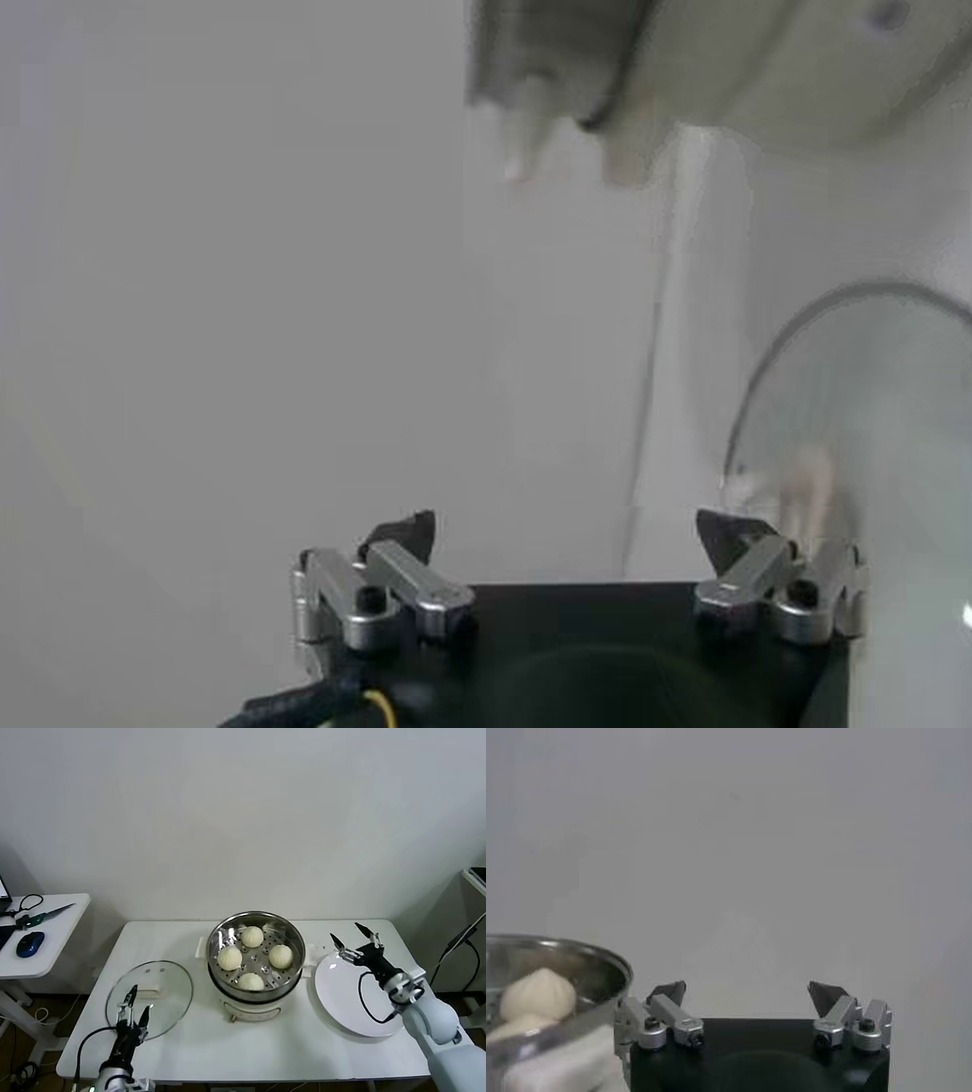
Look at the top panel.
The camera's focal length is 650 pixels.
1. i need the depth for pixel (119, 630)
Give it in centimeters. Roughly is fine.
About 69 centimeters from the camera.
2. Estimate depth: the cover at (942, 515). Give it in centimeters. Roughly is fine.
Depth: 26 centimeters.
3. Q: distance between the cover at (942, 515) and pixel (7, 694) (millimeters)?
About 855 millimeters apart.
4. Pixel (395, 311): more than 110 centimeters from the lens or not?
No.
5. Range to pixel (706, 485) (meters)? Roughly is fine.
I'd say 0.50 meters.
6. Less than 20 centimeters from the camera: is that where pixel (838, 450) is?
No.
